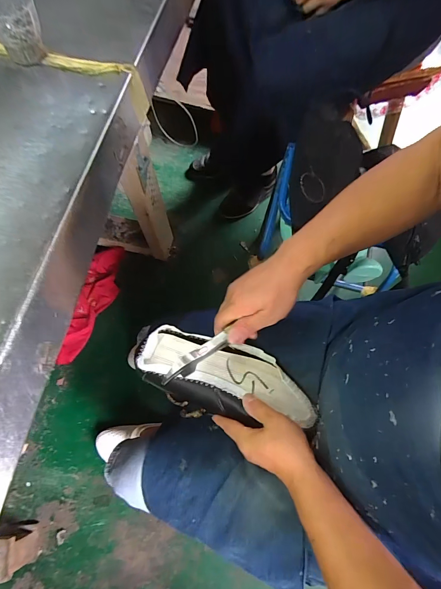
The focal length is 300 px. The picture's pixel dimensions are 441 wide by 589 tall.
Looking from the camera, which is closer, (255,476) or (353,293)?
(255,476)

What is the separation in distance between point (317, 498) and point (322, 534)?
3.2cm

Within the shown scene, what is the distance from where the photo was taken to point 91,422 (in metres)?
0.91

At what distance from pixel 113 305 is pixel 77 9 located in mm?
746

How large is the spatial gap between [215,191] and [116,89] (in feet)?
2.79

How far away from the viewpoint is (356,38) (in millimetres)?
692

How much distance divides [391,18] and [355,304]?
0.64 m

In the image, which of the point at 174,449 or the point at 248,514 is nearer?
the point at 248,514

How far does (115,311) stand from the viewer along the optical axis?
3.545ft

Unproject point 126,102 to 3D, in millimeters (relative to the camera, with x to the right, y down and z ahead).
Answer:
(-113, -230, 432)

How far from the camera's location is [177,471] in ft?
1.25

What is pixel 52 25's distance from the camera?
20.36 inches

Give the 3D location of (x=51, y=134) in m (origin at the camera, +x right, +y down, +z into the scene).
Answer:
(-0.193, -0.178, 0.406)

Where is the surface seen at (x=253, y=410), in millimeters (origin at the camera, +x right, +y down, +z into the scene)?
(43, 152, 357)

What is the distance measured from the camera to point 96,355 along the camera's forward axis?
3.386 feet

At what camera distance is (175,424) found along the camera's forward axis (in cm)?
45.6

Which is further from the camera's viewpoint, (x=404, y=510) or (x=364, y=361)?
(x=364, y=361)

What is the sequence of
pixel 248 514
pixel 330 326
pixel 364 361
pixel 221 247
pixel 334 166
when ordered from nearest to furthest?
pixel 364 361, pixel 248 514, pixel 330 326, pixel 334 166, pixel 221 247

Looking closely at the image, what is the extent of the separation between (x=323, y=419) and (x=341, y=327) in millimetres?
132

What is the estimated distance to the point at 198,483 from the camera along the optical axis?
36.8 cm

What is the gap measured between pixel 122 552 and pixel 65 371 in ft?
1.86

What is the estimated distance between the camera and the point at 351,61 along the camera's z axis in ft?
2.43

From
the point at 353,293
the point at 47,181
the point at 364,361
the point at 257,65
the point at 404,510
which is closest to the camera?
the point at 404,510
